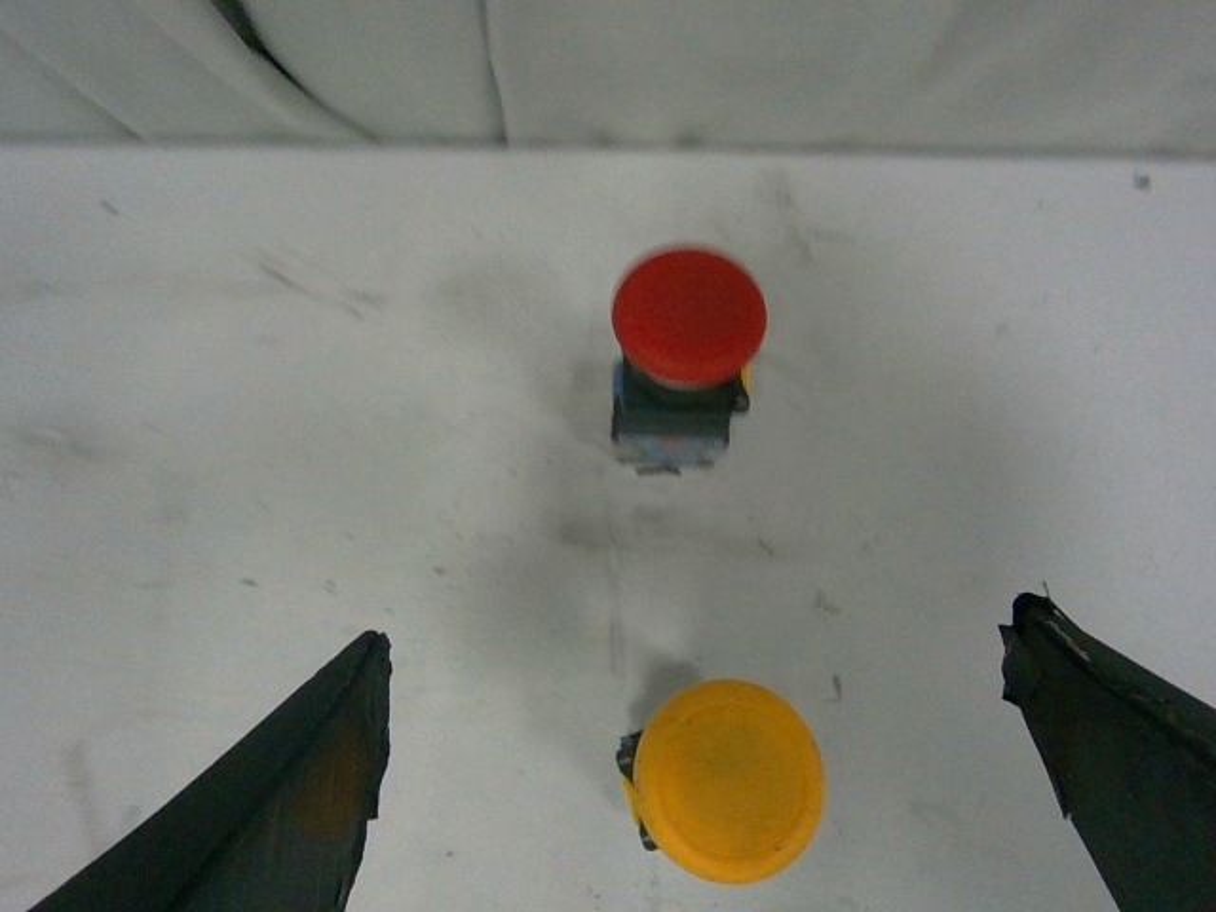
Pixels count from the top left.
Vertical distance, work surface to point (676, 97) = 35 mm
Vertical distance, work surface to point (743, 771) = 76 mm
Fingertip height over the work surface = 134 mm
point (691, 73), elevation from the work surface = 47 mm
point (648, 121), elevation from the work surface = 21 mm
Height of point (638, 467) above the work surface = 0 mm
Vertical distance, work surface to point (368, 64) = 51 mm
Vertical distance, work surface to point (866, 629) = 0 mm
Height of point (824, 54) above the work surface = 56 mm
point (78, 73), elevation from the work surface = 48 mm
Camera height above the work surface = 236 mm
